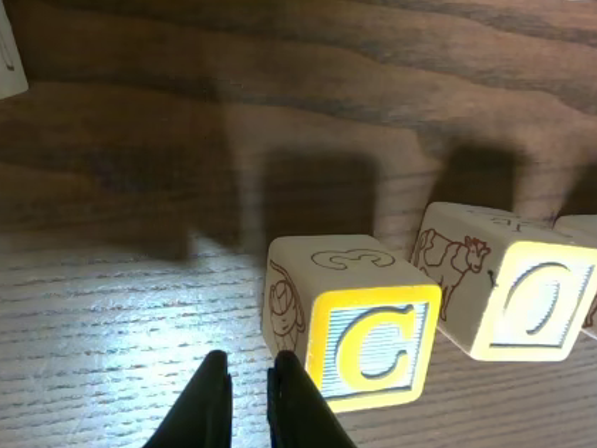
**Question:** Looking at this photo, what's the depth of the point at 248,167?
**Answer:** 10.9 cm

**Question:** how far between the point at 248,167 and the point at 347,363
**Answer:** 4.9 cm

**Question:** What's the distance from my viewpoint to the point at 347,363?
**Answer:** 9.8 cm

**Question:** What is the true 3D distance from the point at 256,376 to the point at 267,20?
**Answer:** 9.2 cm

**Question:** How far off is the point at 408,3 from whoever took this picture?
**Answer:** 11.0 cm

